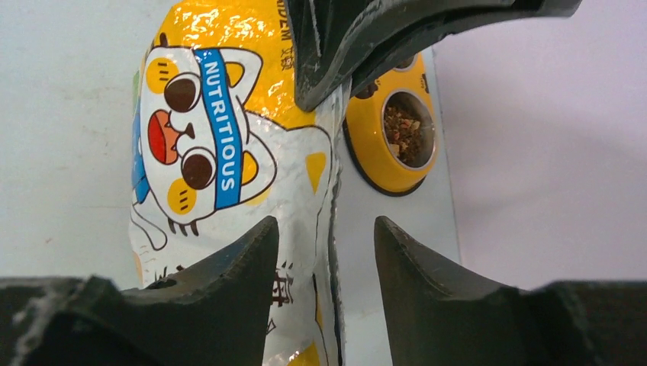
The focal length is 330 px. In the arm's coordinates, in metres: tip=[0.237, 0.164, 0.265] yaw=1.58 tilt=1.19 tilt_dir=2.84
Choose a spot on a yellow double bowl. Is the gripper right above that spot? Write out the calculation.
Yellow double bowl: at (394, 177)
Spot straight below the gripper: (295, 226)
Offset right in the picture ~ 0.306 m
Offset up in the picture ~ 0.103 m
Picture right, in the arm's axes = (cos(yaw), sin(yaw)) = (cos(1.58), sin(1.58)) = (-0.009, 1.000)
Picture up, in the arm's axes = (-sin(yaw), cos(yaw)) = (-1.000, -0.009)
Move = offset right * picture right + offset up * picture up = 0.306 * (-0.009, 1.000) + 0.103 * (-1.000, -0.009) = (-0.106, 0.305) m
Goal = tip + move = (0.237, 0.164) + (-0.106, 0.305) = (0.131, 0.469) m
Distance to move = sqrt((-0.106)**2 + 0.305**2) = 0.323 m
Lined up (within 0.02 m)? 0.323 >= 0.02, so no
